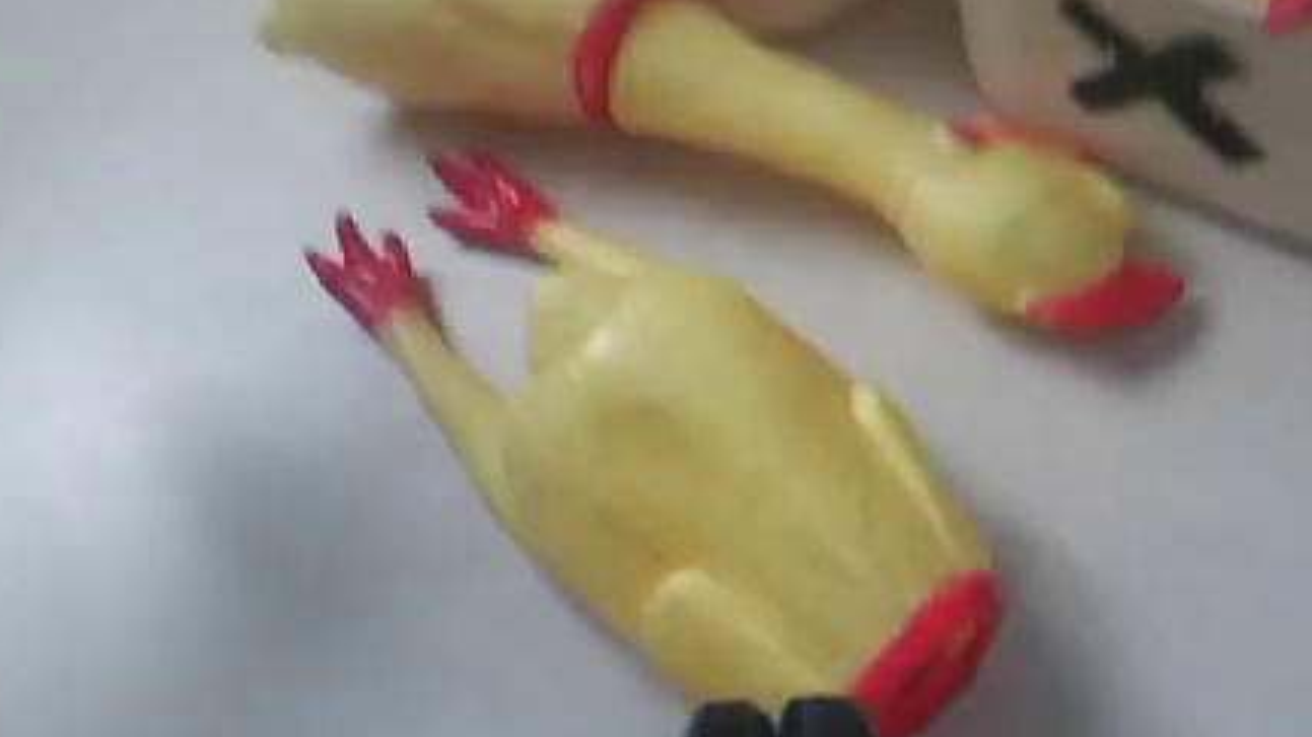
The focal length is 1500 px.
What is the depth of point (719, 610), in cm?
31.9
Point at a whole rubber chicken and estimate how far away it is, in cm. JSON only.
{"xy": [732, 500], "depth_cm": 31.6}
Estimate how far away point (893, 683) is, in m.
0.307
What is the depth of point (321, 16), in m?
0.421
